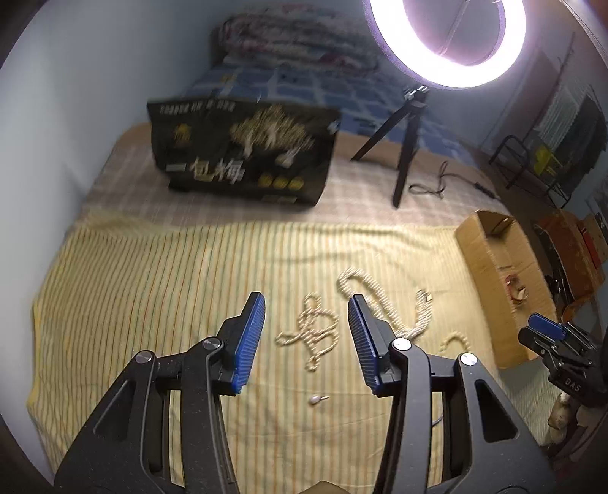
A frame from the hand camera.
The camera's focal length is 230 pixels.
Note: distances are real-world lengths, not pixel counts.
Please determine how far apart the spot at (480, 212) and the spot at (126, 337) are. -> 20.8 inches
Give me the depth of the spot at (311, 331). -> 9.2 inches
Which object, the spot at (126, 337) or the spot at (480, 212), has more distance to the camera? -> the spot at (480, 212)
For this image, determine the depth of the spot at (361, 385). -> 8.1 inches
